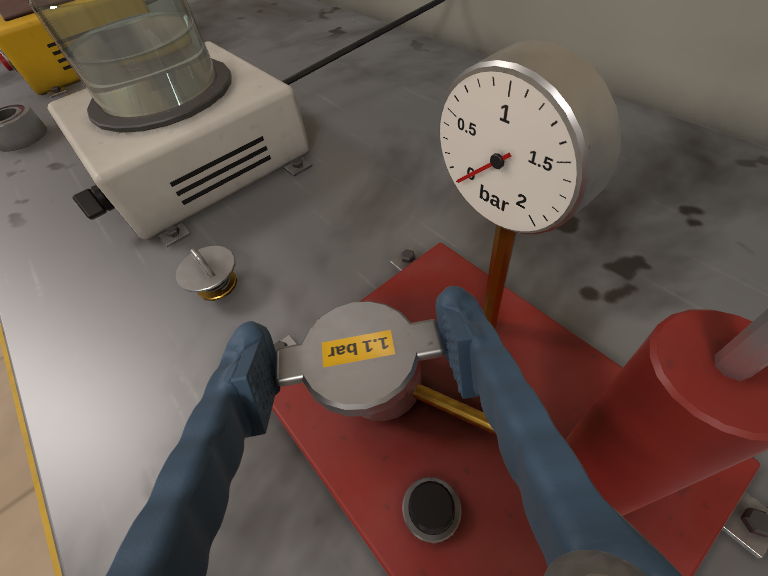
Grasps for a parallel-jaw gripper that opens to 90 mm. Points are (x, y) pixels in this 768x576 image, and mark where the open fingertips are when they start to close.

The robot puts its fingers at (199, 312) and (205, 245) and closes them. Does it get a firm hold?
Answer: Yes

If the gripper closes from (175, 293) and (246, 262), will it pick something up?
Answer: Yes

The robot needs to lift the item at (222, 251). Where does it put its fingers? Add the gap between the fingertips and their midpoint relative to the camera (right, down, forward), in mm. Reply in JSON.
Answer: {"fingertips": [[171, 297], [246, 254]], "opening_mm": 75, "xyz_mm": [-160, -12, 366]}

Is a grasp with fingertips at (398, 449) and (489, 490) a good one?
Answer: No

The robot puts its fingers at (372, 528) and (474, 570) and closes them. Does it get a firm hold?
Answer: No

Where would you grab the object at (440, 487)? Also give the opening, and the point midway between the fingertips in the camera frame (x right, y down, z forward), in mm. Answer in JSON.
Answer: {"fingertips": [[392, 509], [473, 510]], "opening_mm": 47, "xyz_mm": [28, 128, 231]}

